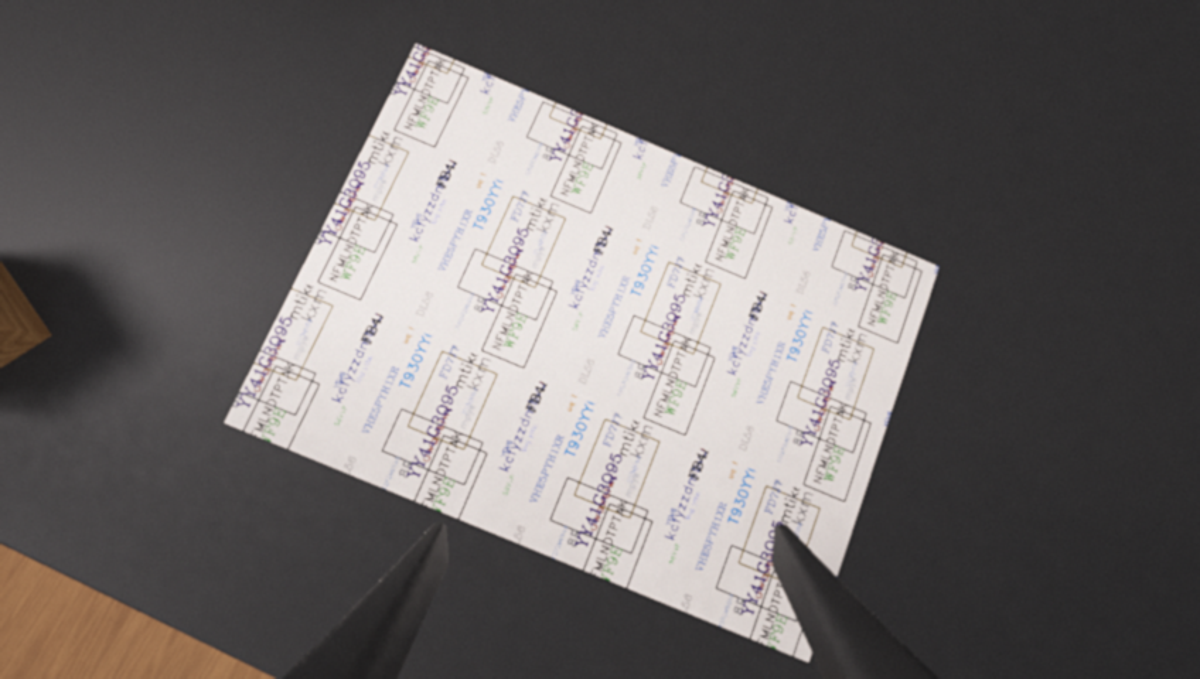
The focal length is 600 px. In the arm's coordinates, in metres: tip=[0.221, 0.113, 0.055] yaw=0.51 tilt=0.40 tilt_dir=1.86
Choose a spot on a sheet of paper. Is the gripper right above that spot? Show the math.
Sheet of paper: pixel (590, 347)
Going straight down, the gripper lands at: (583, 485)
Error right in the picture ~ 0.004 m
Error up in the picture ~ 0.067 m
Picture right, in the arm's axes = (cos(yaw), sin(yaw)) = (cos(0.51), sin(0.51)) = (0.873, 0.488)
Picture up, in the arm's axes = (-sin(yaw), cos(yaw)) = (-0.488, 0.873)
Move = error right * picture right + error up * picture up = 0.004 * (0.873, 0.488) + 0.067 * (-0.488, 0.873) = (-0.029, 0.060) m
Target = tip + move = (0.221, 0.113) + (-0.029, 0.060) = (0.192, 0.173) m
Distance to move = sqrt((-0.029)**2 + 0.060**2) = 0.067 m
Lined up (within 0.02 m)? 0.067 >= 0.02, so no
